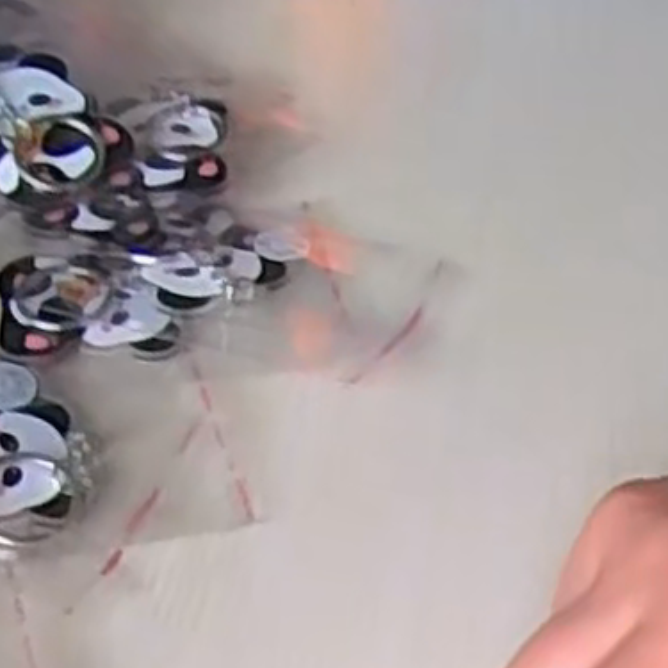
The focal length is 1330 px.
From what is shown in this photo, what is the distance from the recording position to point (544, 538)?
0.318m

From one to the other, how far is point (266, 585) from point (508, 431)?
77 mm

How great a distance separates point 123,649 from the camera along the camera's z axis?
11.31 inches

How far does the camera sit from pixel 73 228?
0.368 meters

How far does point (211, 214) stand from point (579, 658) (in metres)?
0.190

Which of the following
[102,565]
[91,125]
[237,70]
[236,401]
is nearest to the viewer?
[102,565]

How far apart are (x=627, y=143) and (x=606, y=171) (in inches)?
0.86

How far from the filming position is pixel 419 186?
0.395 metres

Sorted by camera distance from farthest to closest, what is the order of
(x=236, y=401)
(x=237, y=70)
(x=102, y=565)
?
(x=237, y=70)
(x=236, y=401)
(x=102, y=565)

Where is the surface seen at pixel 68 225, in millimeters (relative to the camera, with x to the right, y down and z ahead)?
(-72, -29, 369)

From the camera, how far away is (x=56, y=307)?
1.153 feet

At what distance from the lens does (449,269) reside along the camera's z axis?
368 mm

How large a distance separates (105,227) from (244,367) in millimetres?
62

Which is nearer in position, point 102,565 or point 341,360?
point 102,565

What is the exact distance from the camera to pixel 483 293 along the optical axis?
36.5 cm

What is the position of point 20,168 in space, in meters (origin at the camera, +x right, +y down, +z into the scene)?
(-0.086, -0.045, 0.373)

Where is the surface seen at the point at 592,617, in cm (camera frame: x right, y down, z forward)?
(4.6, 5.1, 23.4)

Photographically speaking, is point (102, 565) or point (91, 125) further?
point (91, 125)

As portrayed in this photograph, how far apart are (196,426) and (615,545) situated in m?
0.123

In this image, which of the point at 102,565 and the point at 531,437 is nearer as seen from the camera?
the point at 102,565

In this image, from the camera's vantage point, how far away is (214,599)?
29.8 cm

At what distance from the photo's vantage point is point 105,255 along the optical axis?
36.1 cm

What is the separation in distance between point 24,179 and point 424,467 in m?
0.138
